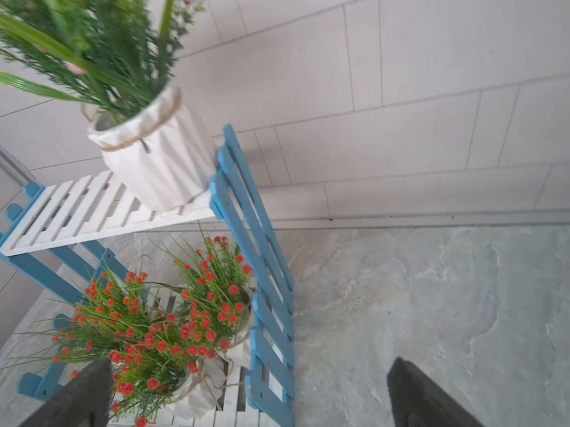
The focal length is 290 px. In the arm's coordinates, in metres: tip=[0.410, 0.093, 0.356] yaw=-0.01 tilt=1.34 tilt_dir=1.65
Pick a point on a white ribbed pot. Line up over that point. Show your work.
White ribbed pot: pixel (160, 149)
Spot straight below the gripper: below the picture
Offset right in the picture ≈ -0.077 m
Offset up in the picture ≈ 0.162 m
Picture right, in the arm's axes = (cos(yaw), sin(yaw)) = (cos(-0.01), sin(-0.01)) = (1.000, -0.010)
Picture up, in the arm's axes = (-sin(yaw), cos(yaw)) = (0.010, 1.000)
Move = offset right * picture right + offset up * picture up = -0.077 * (1.000, -0.010) + 0.162 * (0.010, 1.000) = (-0.075, 0.163) m
Goal = tip + move = (0.410, 0.093) + (-0.075, 0.163) = (0.335, 0.256) m
Length of the move = sqrt((-0.075)^2 + 0.163^2) = 0.179 m
Already lined up (within 0.02 m)? 0.179 >= 0.02, so no
